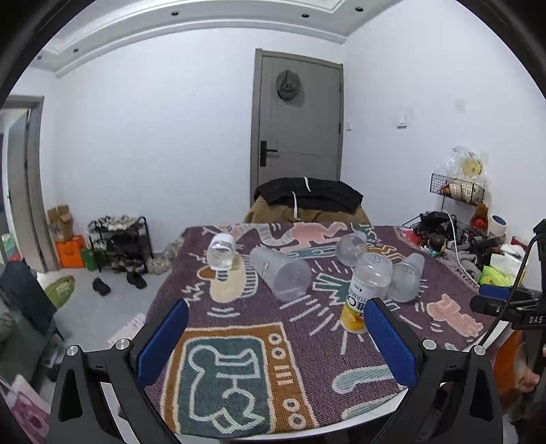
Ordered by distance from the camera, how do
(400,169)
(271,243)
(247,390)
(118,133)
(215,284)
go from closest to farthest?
1. (247,390)
2. (215,284)
3. (271,243)
4. (400,169)
5. (118,133)

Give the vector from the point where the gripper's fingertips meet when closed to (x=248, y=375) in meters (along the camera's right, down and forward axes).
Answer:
(-0.034, 0.148, 0.103)

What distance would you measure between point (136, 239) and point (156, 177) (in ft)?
1.906

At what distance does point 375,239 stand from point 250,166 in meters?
1.359

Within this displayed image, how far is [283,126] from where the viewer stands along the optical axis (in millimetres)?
1674

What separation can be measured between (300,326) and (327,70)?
2.165 m

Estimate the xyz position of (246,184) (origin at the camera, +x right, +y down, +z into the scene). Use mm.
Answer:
(-251, -467, 1819)

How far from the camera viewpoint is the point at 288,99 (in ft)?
5.181

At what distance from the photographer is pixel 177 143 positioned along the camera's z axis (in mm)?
1546

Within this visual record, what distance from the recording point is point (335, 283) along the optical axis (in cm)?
44.5

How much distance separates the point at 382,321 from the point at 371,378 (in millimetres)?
221

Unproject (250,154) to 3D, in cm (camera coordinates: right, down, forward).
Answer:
(-20.7, -72.0, 172.1)

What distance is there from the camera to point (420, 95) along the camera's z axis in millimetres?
794

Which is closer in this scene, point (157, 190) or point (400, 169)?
point (400, 169)

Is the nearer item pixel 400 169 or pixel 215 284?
pixel 215 284

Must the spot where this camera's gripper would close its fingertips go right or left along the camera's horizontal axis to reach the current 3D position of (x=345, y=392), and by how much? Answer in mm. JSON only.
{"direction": "right", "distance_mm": 91}

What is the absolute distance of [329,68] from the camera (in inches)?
59.12

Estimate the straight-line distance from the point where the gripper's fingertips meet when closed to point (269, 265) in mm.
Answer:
262

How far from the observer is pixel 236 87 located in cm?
146.3

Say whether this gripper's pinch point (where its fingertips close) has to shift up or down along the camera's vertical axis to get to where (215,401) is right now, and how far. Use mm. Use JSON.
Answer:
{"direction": "down", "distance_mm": 164}

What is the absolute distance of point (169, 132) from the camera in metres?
1.486

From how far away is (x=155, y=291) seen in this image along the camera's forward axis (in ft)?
4.817

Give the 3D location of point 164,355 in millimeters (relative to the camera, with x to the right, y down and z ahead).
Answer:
(-49, 52, 73)

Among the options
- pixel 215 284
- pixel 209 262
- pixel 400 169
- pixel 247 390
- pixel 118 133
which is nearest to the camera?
pixel 247 390

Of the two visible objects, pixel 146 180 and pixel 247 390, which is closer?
pixel 247 390

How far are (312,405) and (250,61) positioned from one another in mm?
2140

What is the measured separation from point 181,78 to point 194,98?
0.861 feet
